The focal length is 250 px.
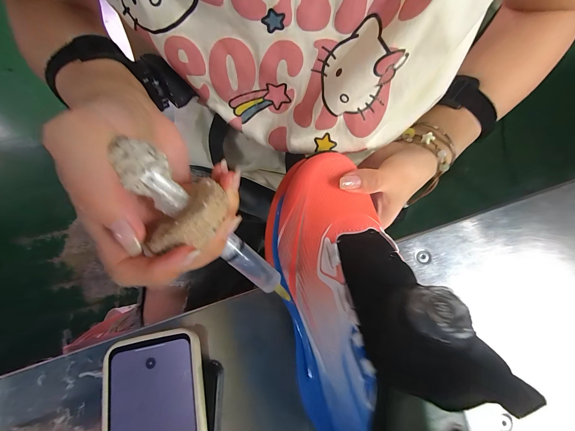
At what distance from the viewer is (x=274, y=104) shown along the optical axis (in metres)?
0.221

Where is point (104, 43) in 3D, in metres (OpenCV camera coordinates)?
(-0.147, -0.139, 0.205)

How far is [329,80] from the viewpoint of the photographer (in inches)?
7.65

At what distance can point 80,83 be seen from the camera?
0.601 ft

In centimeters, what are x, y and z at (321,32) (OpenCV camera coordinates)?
(2.3, -12.2, 16.9)

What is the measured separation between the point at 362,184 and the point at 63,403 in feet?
1.087

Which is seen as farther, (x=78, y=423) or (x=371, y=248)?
(x=78, y=423)

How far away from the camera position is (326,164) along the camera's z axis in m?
0.206

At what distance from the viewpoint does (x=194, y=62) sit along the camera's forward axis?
187 mm

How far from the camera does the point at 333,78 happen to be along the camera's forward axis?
7.56 inches

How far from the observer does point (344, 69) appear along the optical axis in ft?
0.607

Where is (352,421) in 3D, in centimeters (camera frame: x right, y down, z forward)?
(4.1, 12.9, 16.0)

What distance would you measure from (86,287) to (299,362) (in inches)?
45.43

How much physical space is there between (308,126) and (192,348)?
0.721 ft

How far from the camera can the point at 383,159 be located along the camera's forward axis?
10.40 inches

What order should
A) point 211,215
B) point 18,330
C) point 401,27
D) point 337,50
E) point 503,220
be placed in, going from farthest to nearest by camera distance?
1. point 18,330
2. point 503,220
3. point 337,50
4. point 401,27
5. point 211,215

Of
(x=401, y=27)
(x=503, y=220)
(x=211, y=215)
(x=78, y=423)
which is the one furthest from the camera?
(x=503, y=220)

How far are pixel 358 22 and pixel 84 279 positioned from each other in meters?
1.279

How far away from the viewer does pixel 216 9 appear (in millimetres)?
153

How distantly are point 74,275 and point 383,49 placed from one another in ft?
4.237

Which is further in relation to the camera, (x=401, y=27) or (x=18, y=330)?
(x=18, y=330)

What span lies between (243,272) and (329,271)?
0.059 metres

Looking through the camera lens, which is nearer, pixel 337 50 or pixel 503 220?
pixel 337 50
